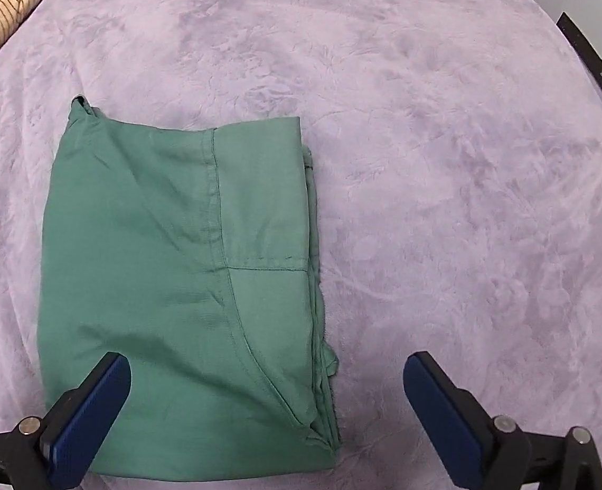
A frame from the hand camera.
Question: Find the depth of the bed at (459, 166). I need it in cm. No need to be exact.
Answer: 27 cm

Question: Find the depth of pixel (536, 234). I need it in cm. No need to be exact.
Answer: 24 cm

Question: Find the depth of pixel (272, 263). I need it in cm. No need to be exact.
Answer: 22 cm

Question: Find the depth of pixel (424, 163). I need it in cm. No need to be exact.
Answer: 27 cm

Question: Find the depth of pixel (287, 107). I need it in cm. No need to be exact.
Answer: 29 cm

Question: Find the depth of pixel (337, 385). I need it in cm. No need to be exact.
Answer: 22 cm

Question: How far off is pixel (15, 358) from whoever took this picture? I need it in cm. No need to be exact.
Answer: 24 cm

